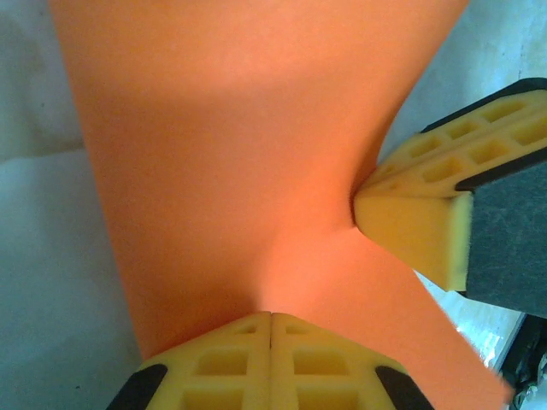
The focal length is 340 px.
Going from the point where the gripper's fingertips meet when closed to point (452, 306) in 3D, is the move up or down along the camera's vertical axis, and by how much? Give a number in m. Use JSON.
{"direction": "down", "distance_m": 0.022}

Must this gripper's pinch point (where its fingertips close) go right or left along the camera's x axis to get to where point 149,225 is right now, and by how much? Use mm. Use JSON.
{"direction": "left", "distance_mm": 26}

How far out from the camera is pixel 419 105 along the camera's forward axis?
5.35 inches

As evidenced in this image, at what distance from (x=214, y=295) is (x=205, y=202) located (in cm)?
2.4

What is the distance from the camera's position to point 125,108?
0.208 ft

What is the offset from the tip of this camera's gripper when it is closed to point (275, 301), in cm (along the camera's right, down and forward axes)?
(0.1, -0.7, 0.4)

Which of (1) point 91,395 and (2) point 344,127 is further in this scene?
(2) point 344,127

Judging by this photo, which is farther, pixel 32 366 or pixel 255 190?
pixel 255 190

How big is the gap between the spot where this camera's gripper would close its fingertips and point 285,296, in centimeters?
1.1

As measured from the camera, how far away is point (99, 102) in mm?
61

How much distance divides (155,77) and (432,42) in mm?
118

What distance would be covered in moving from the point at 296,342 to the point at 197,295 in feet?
0.083

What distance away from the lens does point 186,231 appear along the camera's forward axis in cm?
7.6

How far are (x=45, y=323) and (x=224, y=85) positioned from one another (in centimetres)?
6.0

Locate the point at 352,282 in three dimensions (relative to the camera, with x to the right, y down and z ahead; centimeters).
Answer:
(3.1, 2.7, 12.1)

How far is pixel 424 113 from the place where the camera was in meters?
0.139

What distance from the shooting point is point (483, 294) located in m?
0.095

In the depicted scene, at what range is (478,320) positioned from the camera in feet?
0.743

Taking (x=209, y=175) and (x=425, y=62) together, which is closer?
(x=209, y=175)

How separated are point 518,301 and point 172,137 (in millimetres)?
102

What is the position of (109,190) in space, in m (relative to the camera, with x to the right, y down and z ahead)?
(-0.031, -0.003, 0.065)

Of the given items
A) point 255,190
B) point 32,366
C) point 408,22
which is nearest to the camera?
point 32,366

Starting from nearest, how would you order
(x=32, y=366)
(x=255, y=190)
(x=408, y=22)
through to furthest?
(x=32, y=366)
(x=255, y=190)
(x=408, y=22)

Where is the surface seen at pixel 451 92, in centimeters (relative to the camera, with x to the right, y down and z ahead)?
(8.4, -5.3, 15.3)

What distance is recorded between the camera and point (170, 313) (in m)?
0.077

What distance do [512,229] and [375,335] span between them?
0.071m

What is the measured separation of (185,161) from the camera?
2.87 inches
